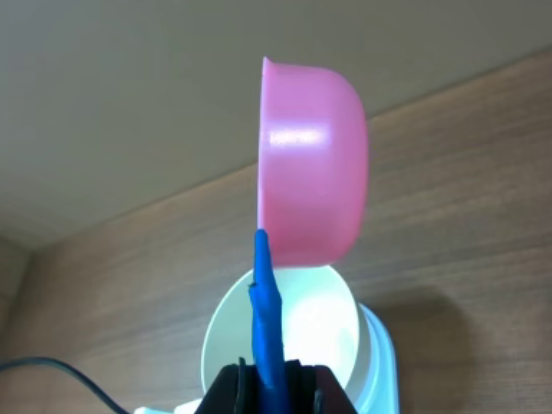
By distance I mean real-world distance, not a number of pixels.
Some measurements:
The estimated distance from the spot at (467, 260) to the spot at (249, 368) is 16.0 inches.
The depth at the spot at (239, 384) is 3.2 inches.
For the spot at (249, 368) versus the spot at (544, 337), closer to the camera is the spot at (249, 368).
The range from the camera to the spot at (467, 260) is 17.7 inches.
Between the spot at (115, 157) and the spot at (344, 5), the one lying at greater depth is the spot at (115, 157).
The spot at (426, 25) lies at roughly 19.9 inches from the camera.
